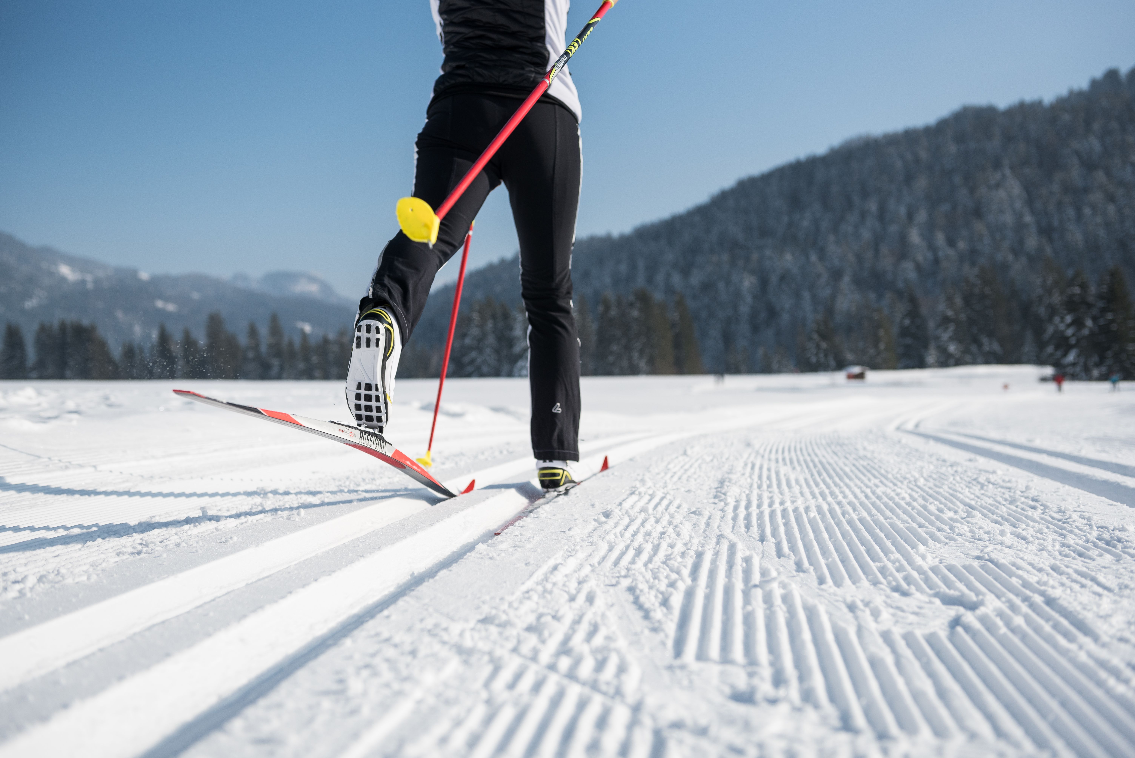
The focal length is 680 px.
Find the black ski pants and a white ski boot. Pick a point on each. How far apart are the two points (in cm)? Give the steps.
Black ski pants: at (539, 236), depth ~ 179.5 cm
White ski boot: at (374, 369), depth ~ 144.7 cm
Gap in the image plane ~ 49.4 cm
Depth gap = 179.5 - 144.7 = 34.8 cm
Total distance = sqrt(gap in the image plane**2 + depth gap**2) = sqrt(49.4**2 + 34.8**2) = 60.4 cm
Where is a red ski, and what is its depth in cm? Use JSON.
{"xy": [337, 435], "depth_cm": 140.7}
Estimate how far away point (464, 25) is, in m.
1.71
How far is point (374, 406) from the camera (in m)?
1.48
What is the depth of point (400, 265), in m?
1.52
